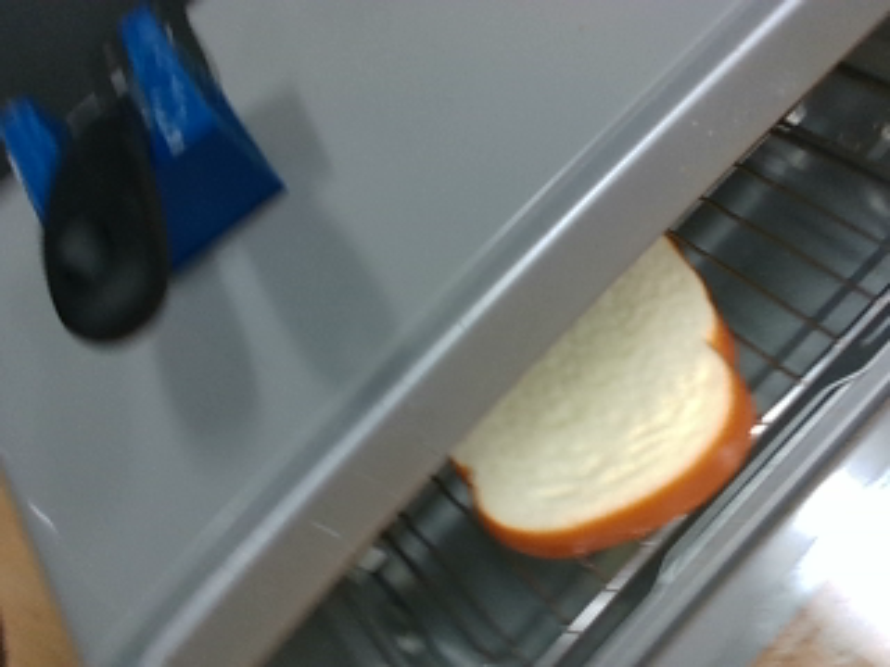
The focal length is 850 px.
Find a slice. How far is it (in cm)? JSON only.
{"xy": [621, 429], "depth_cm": 26.5}
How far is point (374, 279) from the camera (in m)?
0.21
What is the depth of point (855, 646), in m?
0.29
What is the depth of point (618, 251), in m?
0.21
